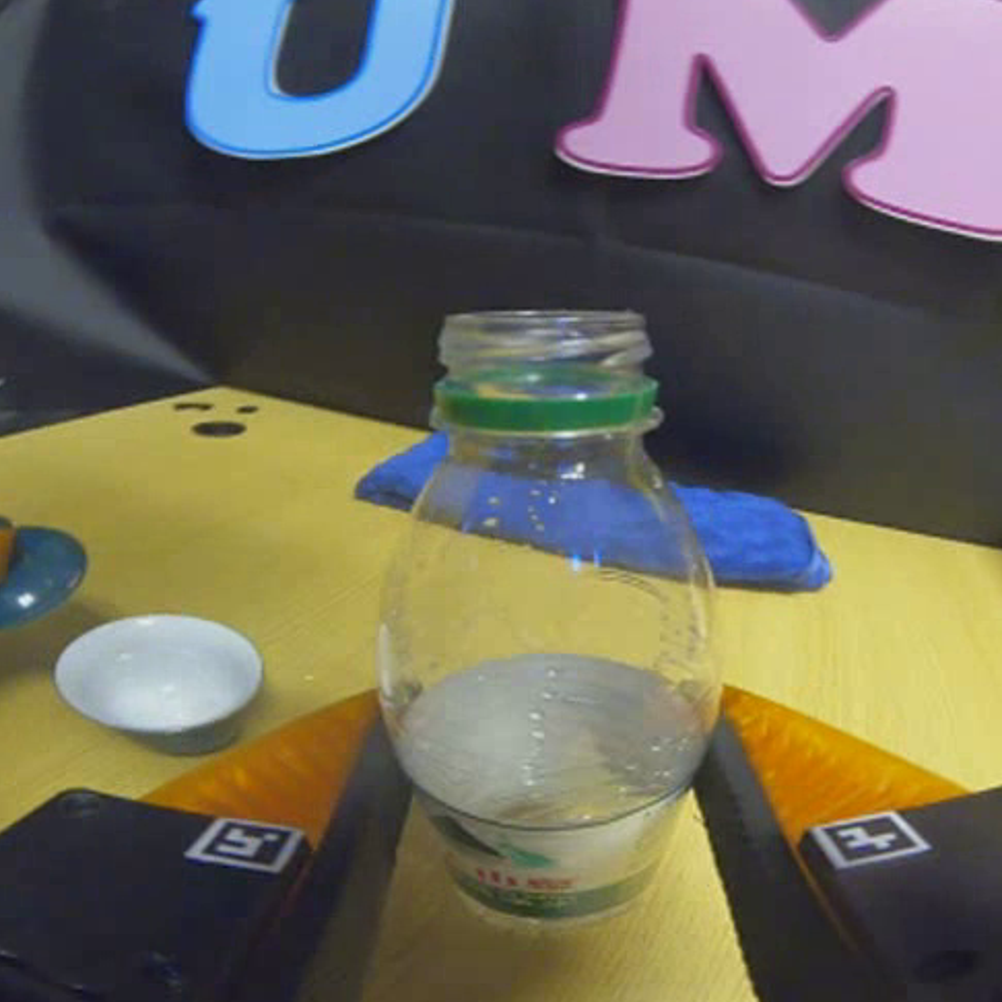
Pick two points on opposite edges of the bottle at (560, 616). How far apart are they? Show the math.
True size ≈ 5.4 cm
Endpoints: (382, 616), (712, 616)
Size in the image = 712 − 382 = 330 px
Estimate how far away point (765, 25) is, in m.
0.364
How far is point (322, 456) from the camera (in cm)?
57.1
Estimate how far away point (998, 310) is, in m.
0.413
